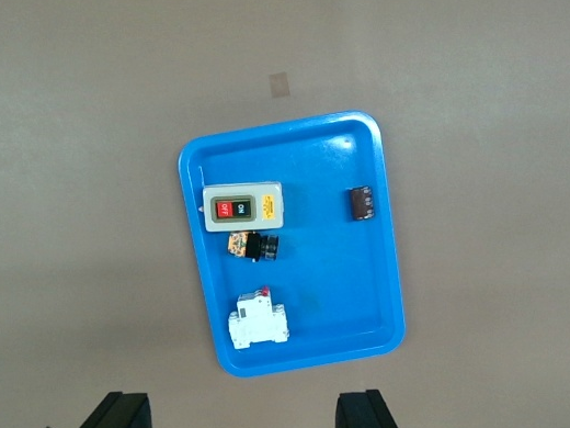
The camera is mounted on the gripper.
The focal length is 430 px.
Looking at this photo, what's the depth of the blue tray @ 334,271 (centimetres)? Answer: Maybe 60.5 centimetres.
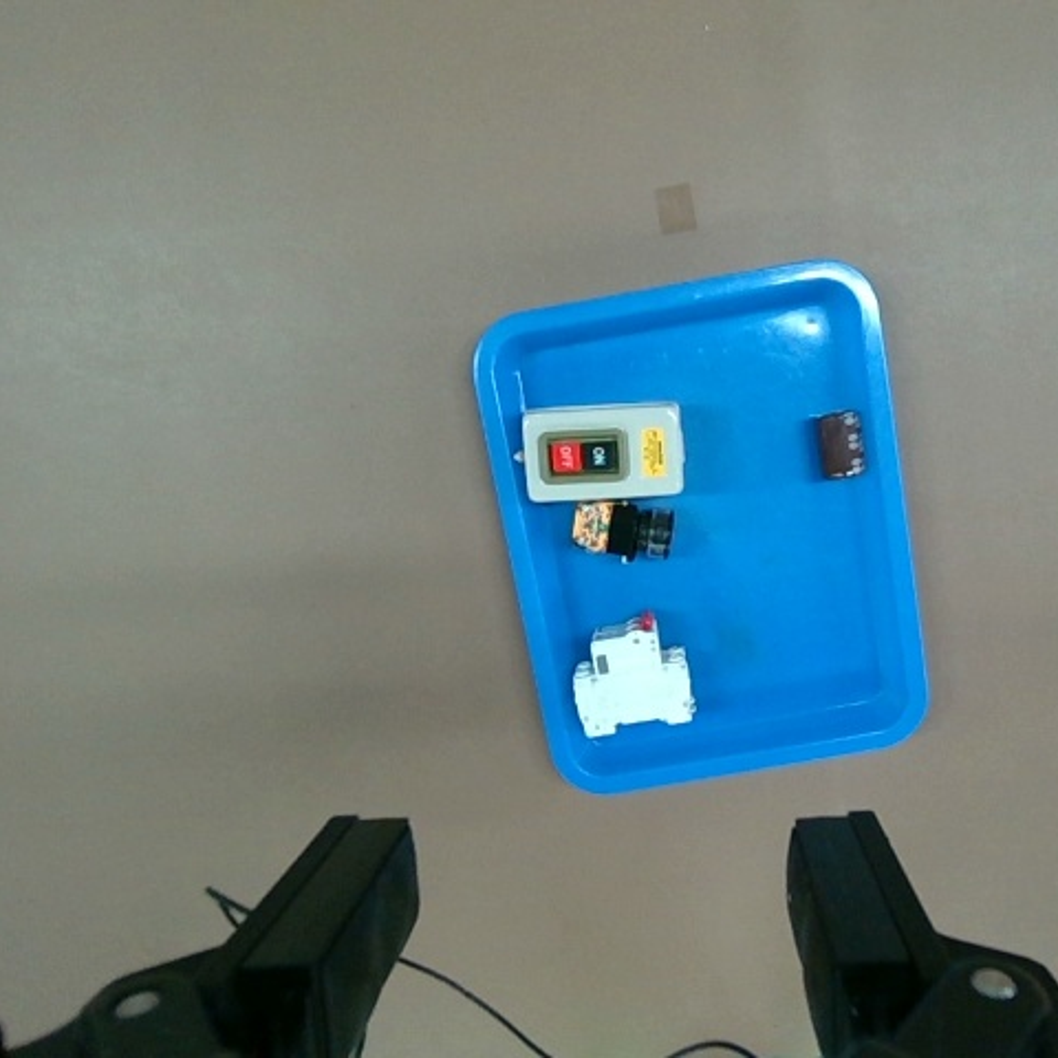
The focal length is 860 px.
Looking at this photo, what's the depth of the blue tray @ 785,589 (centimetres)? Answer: Maybe 60.7 centimetres.
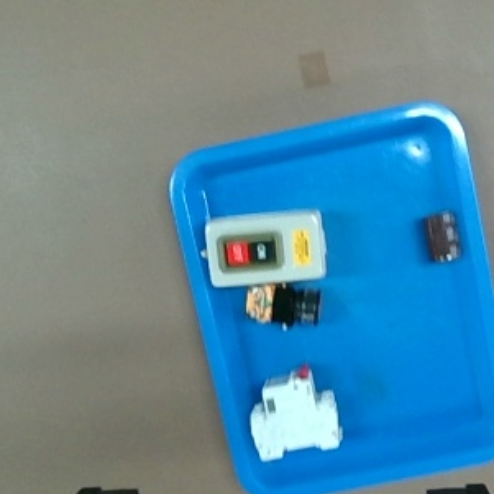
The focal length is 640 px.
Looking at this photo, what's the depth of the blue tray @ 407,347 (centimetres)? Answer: Maybe 60.7 centimetres.
